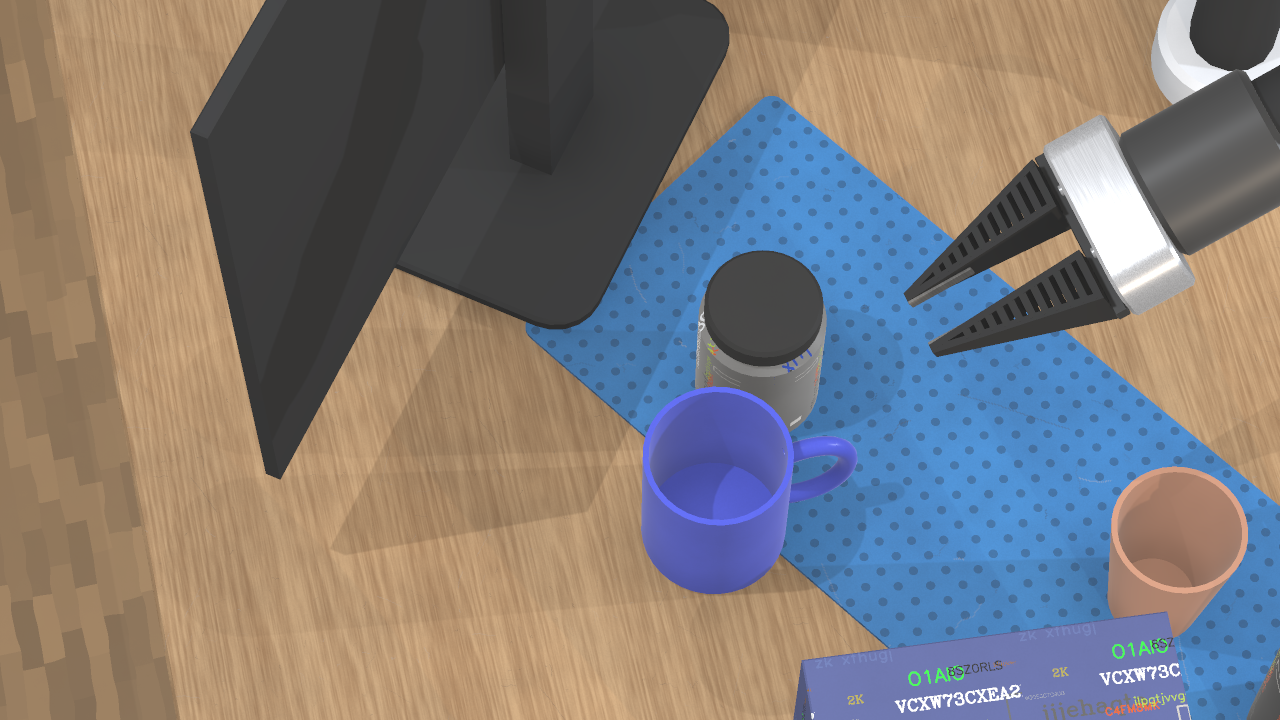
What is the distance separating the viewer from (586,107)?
1947 mm

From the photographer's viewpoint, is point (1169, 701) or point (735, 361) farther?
point (735, 361)

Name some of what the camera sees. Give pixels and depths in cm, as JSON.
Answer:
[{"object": "cup", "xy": [1173, 545], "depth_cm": 182.9}]

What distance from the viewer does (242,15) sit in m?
1.986

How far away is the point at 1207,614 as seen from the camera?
183.6 cm

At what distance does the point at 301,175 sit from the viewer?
1.576 meters

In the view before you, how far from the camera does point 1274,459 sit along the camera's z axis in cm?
187.7

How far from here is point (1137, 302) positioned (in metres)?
1.579

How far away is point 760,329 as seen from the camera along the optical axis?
1.787 m

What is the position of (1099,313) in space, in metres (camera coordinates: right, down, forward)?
(0.206, -0.021, 1.591)

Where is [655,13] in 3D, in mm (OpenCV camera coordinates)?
(9, -193, 1975)

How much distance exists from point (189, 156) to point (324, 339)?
0.872 ft

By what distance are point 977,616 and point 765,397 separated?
15.9 cm

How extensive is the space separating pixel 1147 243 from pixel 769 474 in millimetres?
337

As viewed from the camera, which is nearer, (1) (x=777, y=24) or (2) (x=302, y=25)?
(2) (x=302, y=25)

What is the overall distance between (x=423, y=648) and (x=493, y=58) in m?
0.306

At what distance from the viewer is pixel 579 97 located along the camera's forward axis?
1.921 meters

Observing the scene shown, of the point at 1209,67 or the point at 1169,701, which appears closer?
the point at 1169,701
